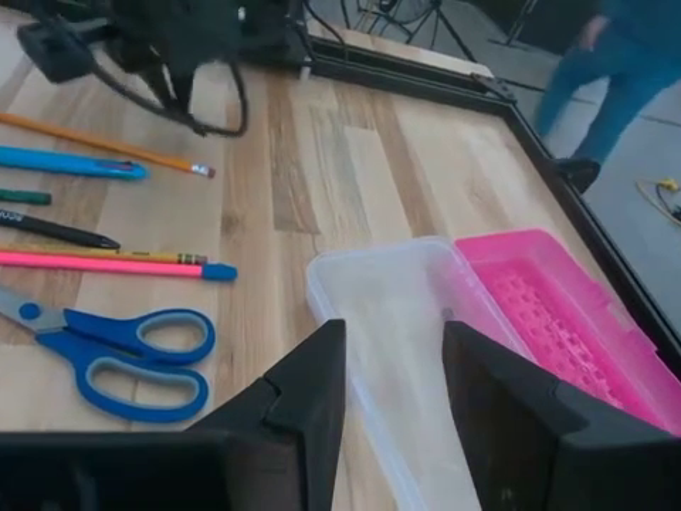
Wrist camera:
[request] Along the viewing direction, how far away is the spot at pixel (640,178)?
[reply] 284.4 centimeters
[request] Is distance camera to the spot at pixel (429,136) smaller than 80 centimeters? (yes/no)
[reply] yes
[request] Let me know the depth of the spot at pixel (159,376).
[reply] 26.8 centimeters
